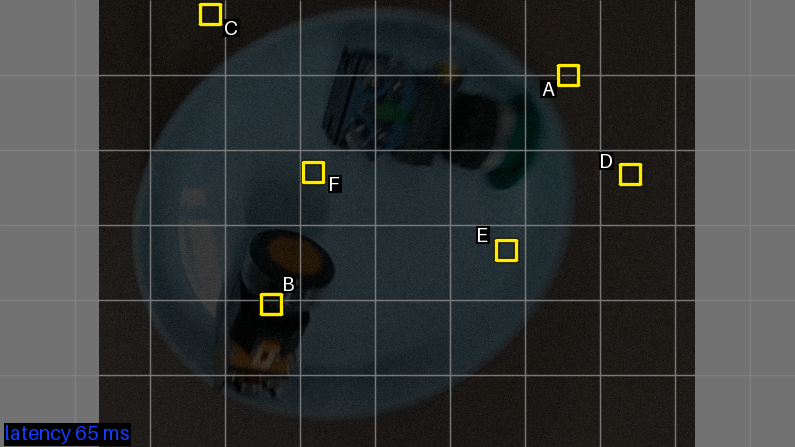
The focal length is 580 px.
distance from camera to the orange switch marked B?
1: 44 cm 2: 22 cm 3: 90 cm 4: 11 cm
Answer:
2
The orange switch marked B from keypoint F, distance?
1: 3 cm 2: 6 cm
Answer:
2
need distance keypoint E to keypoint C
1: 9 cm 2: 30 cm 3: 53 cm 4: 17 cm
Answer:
4
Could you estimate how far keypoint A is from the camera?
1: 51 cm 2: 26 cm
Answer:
2
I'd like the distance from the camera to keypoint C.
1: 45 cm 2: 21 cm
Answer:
2
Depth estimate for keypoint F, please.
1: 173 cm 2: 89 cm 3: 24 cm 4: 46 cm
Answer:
3
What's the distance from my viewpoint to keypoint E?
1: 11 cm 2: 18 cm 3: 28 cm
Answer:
3
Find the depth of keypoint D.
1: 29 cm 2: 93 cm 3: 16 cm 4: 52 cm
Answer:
1
